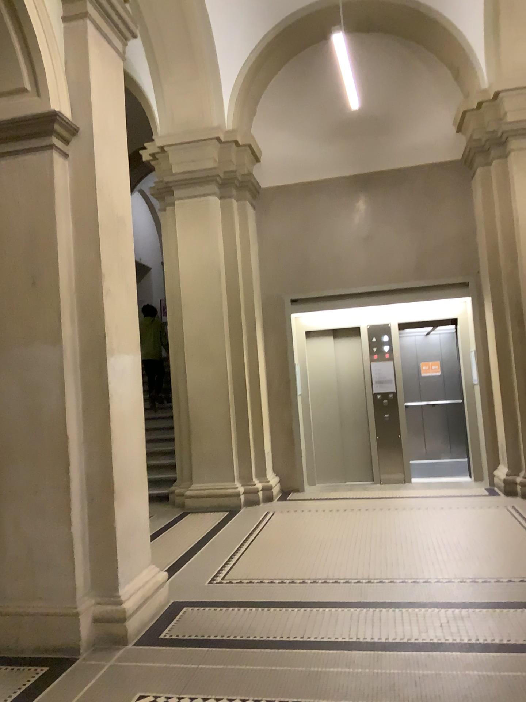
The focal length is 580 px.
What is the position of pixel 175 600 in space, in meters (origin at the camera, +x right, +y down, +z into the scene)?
(-0.60, 1.79, 4.06)

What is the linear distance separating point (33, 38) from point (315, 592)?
403 centimetres

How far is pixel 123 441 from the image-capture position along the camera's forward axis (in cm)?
381

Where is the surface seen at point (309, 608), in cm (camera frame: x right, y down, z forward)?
(31, 171, 376)

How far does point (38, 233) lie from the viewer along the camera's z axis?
11.9 feet

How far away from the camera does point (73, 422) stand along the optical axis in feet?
11.5

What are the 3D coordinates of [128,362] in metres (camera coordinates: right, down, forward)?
(-0.88, 0.12, 3.83)

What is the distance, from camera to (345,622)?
138 inches

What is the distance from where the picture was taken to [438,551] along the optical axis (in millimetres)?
4582

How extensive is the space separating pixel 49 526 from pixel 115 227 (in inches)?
75.2

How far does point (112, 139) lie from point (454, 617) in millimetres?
3725

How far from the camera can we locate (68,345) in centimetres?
356

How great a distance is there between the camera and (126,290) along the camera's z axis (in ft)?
12.7

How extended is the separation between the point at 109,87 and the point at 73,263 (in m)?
1.28

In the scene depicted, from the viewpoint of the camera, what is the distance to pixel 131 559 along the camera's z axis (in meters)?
3.86

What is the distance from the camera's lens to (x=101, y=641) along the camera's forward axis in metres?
3.44

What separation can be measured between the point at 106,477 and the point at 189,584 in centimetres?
132

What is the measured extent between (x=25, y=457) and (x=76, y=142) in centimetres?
200
